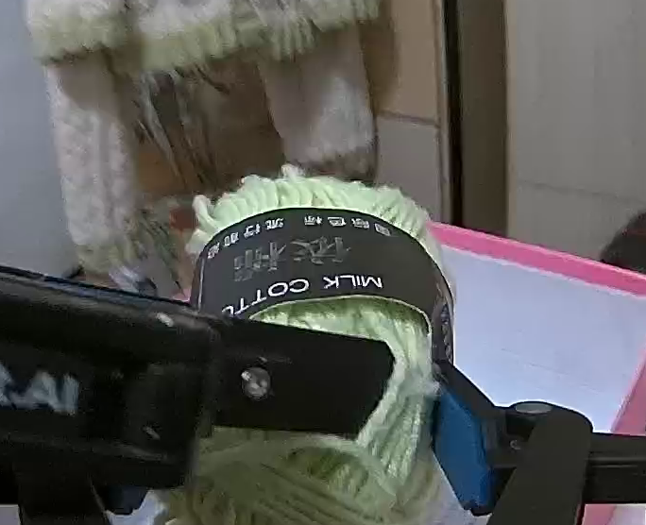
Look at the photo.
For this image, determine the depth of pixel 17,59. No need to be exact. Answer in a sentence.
The depth is 140cm.
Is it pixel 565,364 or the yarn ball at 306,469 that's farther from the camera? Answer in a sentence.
My answer is pixel 565,364.
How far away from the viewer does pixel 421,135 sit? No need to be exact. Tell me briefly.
Estimated at 126cm.
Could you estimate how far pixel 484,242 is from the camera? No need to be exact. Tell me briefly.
Around 35cm.
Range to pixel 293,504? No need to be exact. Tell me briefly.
Maybe 13cm.
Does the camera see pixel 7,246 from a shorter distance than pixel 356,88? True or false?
false
